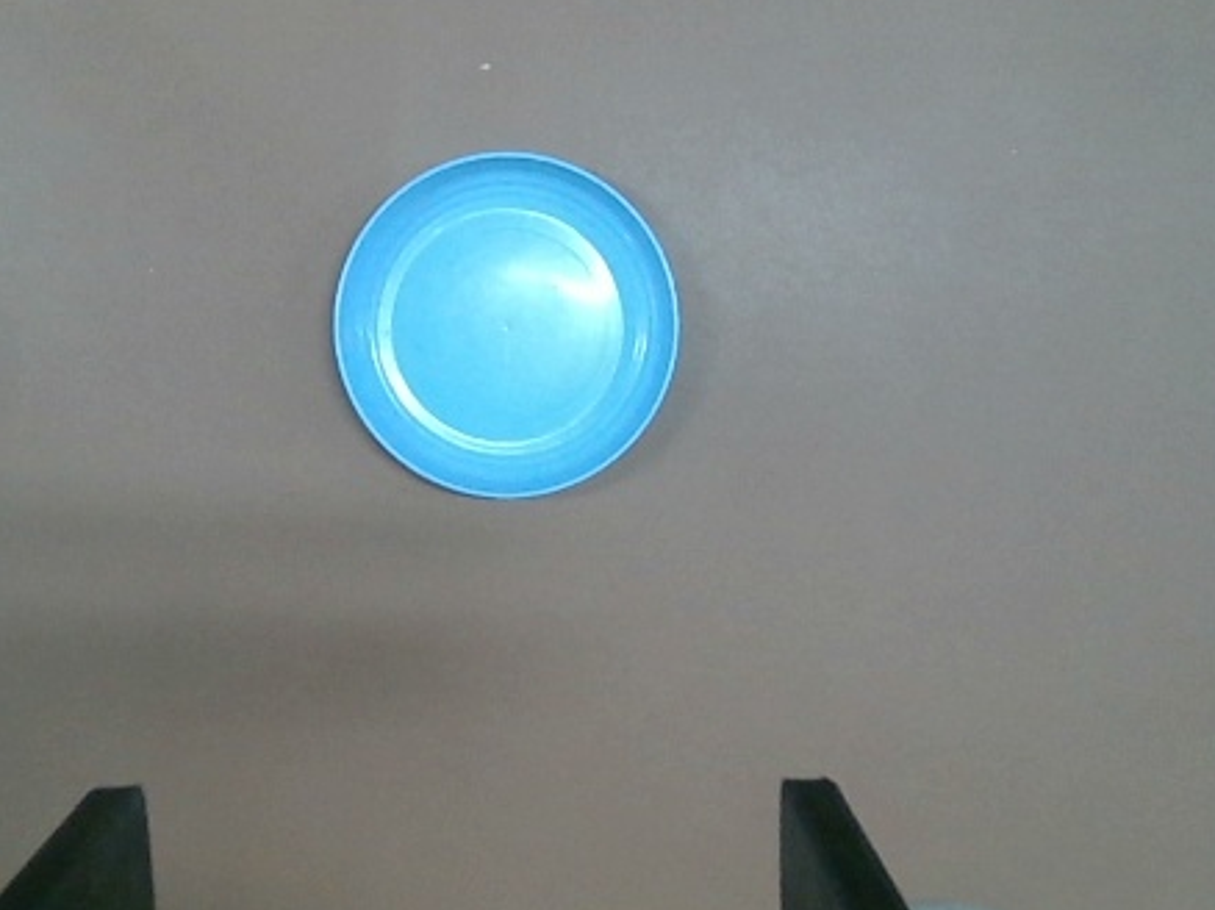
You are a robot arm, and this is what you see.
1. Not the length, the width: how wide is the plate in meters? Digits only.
0.196
